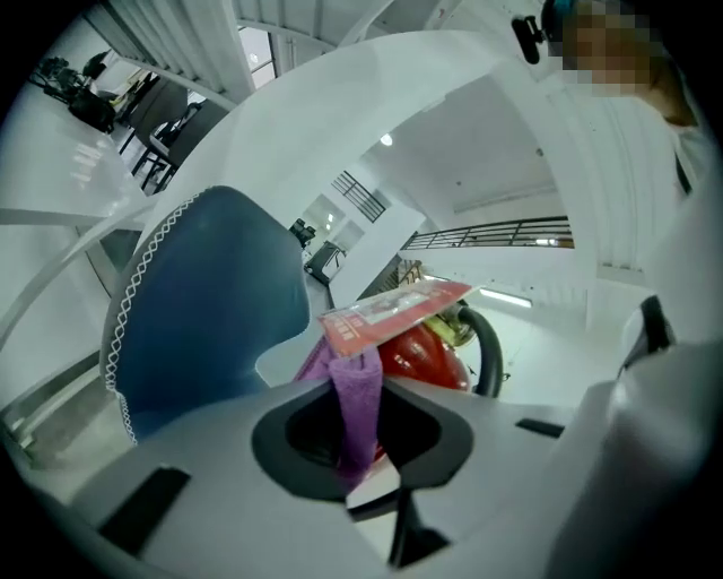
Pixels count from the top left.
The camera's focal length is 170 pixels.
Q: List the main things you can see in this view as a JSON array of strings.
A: ["purple cloth", "red and white flat packet or card", "shiny red object", "curved black tube or handle", "blue panel with white stitching", "dark railing", "ceiling light", "person with blurred face"]
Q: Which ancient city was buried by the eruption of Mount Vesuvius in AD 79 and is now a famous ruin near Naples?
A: Pompeii
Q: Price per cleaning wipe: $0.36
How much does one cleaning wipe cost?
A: One cleaning wipe costs $0.36.
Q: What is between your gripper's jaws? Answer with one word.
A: Cloth
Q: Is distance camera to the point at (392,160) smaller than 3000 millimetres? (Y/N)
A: N.
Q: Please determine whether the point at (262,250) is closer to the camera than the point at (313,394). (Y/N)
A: N.
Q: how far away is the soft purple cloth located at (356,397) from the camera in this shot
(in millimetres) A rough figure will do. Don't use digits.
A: Eighty-nine millimetres.
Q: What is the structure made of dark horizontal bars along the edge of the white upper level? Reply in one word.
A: Railing
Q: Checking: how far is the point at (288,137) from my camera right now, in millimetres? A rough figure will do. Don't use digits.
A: Two hundred thirty millimetres.
